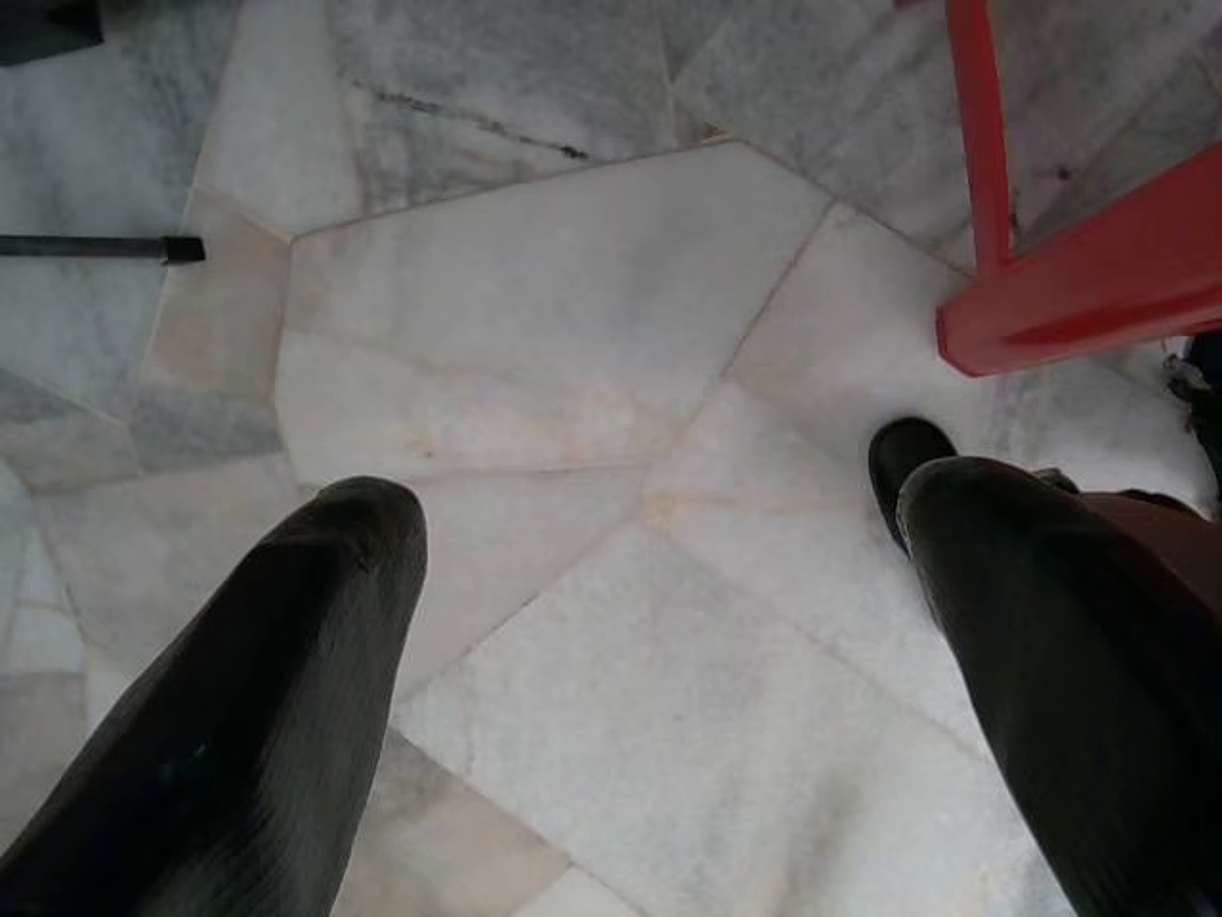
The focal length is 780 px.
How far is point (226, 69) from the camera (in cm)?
68.9
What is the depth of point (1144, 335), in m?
0.355
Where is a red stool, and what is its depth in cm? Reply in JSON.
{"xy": [1131, 276], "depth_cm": 33.7}
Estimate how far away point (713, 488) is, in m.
0.654
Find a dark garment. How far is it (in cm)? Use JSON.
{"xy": [1075, 602], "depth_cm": 6.8}
